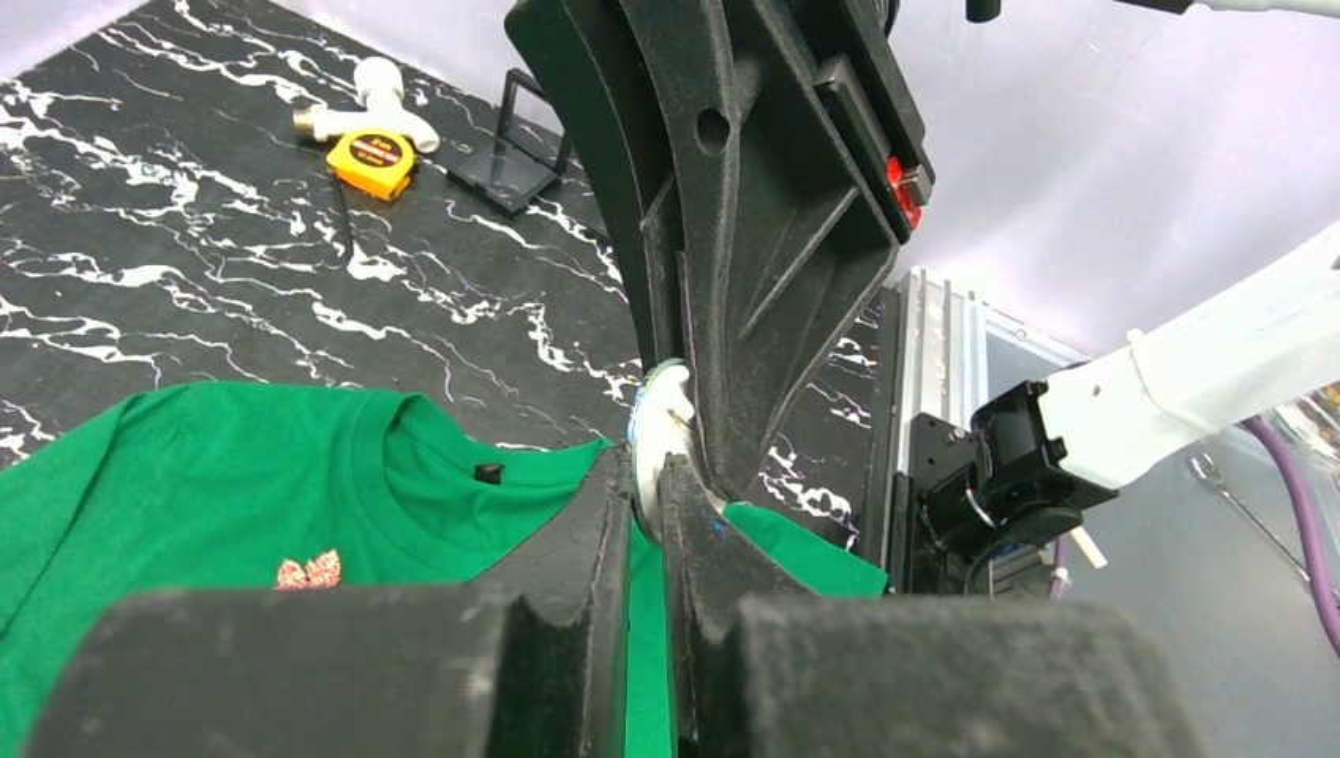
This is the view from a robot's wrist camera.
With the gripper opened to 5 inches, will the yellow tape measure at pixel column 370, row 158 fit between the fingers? Yes
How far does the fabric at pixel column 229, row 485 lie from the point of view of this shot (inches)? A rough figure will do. 15
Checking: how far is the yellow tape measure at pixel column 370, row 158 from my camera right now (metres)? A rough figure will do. 0.53
